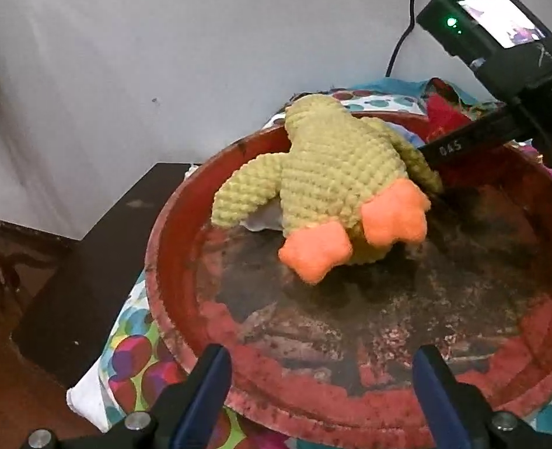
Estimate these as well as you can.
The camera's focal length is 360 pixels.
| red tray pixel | (385, 416) |
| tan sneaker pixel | no tan sneaker in view |
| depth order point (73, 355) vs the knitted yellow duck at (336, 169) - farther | point (73, 355) |
